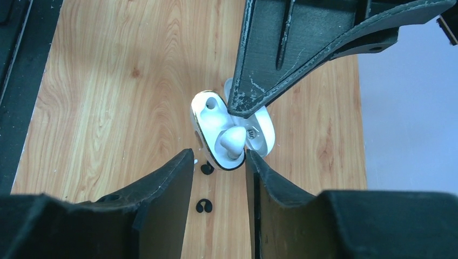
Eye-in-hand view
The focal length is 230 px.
Input: In this image, how far are the gripper's fingertips from the white earbud at (233, 138)?
Output: ~0.9 inches
Input: With a tolerance of 1.5 inches, is the gripper pointed at the white charging case at (212, 120)? Answer yes or no.
Output: yes
Input: Compute the distance along the gripper's forward axis from the finger tips to the white charging case at (212, 120).
Output: ~0.6 inches
